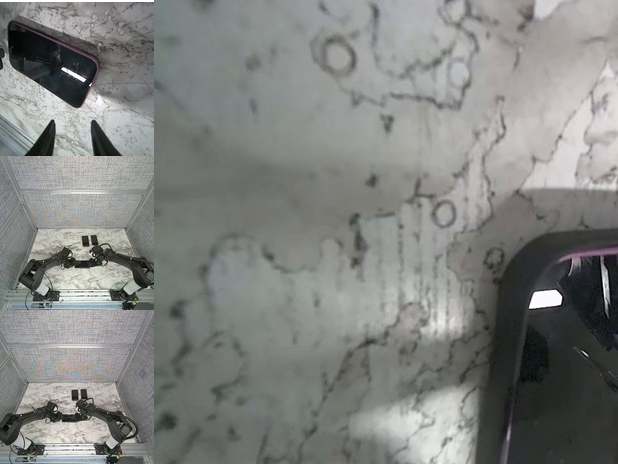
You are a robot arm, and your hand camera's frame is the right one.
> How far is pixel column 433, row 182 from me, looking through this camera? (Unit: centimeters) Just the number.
8.5
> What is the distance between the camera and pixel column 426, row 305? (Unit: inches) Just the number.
3.6
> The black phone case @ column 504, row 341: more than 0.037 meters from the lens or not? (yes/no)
Yes.
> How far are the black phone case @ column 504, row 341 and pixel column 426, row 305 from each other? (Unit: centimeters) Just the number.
1.9
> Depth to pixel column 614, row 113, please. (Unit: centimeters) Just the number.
9.2
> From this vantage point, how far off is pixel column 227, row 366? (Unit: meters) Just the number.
0.084
